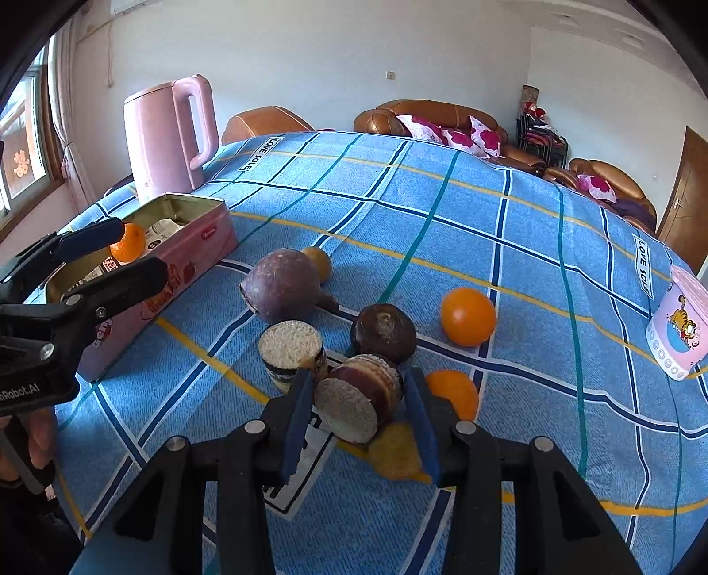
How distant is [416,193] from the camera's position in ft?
0.969

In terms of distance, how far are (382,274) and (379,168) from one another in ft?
0.632

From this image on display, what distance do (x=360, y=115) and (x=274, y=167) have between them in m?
2.310

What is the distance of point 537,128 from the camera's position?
7.857 feet

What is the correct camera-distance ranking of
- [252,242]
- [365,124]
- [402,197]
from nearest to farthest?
[252,242] < [402,197] < [365,124]

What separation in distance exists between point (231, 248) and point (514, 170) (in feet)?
1.207

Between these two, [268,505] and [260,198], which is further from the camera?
[260,198]

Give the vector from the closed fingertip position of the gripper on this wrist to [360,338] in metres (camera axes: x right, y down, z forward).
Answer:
(0.001, -0.018, 0.018)

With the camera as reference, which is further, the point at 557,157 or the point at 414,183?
the point at 557,157

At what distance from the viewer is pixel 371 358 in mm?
123

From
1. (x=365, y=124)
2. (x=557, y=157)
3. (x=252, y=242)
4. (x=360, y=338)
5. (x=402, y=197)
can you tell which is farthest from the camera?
(x=557, y=157)

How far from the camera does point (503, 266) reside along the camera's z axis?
22.3cm

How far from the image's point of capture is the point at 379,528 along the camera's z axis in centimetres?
9.0

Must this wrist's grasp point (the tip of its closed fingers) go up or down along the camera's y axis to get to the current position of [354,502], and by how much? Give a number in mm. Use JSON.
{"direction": "down", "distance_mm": 53}

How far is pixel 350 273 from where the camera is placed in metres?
0.212

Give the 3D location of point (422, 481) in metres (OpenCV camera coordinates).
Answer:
(0.031, 0.084, 0.106)

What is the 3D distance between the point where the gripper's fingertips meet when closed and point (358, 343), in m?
0.023

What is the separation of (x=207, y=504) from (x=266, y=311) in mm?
113

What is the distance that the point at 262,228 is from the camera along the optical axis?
0.265m

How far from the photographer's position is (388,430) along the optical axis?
0.110 metres

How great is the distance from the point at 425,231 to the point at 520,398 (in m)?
0.182

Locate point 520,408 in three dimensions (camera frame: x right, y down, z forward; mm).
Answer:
(94, 60, 128)

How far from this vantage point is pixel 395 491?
0.339 ft

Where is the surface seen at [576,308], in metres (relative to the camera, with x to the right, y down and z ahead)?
(0.195, 0.003, 0.185)

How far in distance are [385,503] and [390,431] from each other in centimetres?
3.7

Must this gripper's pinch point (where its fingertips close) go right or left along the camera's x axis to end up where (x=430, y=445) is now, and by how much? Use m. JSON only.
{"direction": "right", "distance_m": 0.021}

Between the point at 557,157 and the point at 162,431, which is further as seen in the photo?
the point at 557,157
